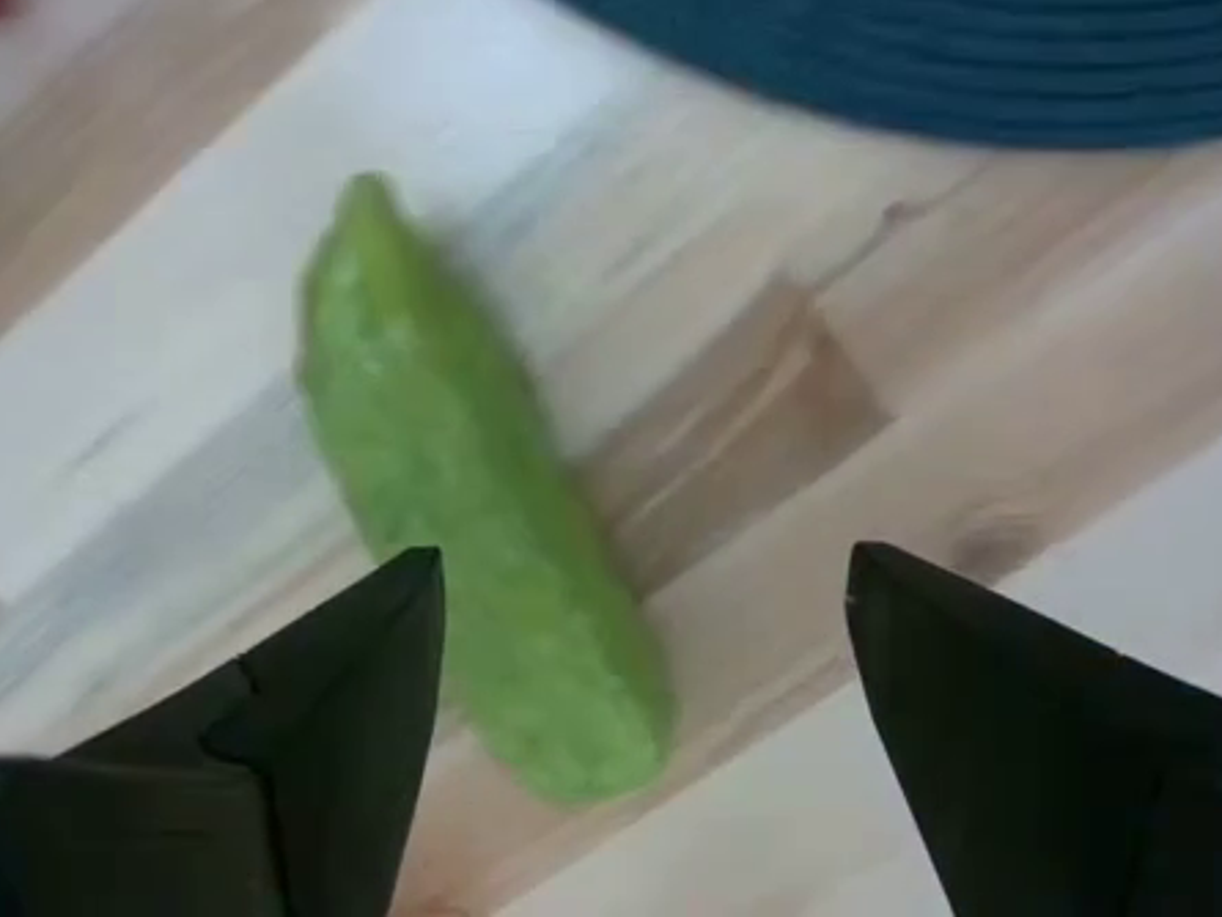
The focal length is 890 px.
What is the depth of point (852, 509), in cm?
19.1
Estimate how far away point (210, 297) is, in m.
0.186
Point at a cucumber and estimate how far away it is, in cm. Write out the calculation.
Location: (435, 446)
Edge pixels: (333, 225), (608, 794)
Size in the image = √((608 - 333)² + (794 - 225)²) = 632 px
Actual size ≈ 11.8 cm
Distance from the camera = focal length · actual size / size in the image = 890 · 11.8 / 632 = 16.6 cm
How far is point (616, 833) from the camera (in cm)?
21.2
